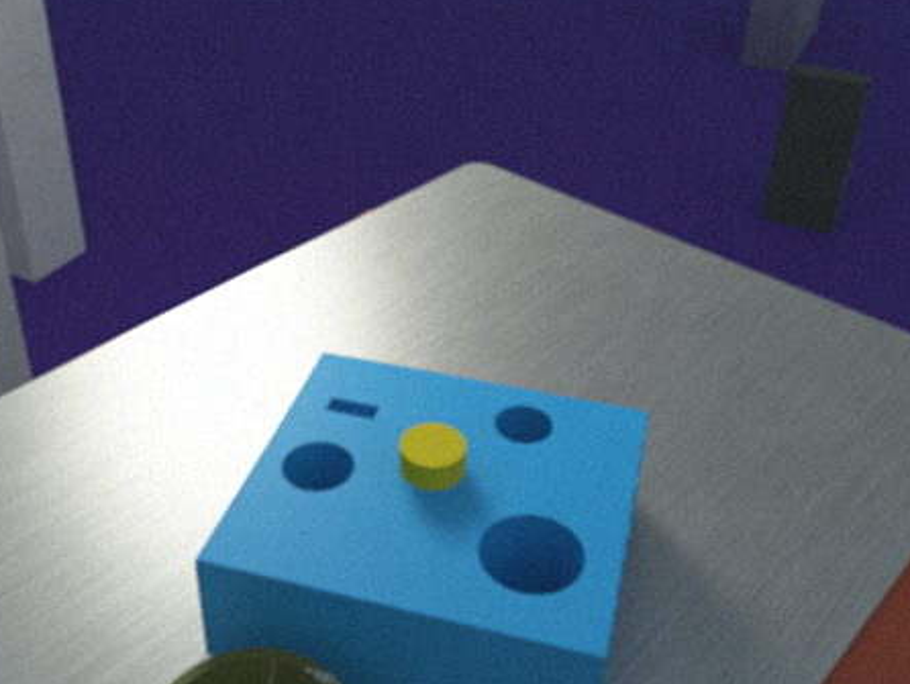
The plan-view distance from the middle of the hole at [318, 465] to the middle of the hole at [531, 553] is 8.3 centimeters.
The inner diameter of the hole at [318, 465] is 2.6 centimeters.
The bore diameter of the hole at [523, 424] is 2.2 centimeters.
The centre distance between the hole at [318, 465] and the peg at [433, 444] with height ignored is 4.1 centimeters.
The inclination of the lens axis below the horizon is 36°.
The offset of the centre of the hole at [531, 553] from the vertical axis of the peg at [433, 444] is 5.1 centimeters.
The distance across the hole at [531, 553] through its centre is 3.5 centimeters.
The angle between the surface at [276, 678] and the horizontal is 77°.
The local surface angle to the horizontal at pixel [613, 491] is 0°.
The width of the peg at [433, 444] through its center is 2.4 centimeters.
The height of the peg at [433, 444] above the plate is 1.1 centimeters.
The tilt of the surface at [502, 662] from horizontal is 90°.
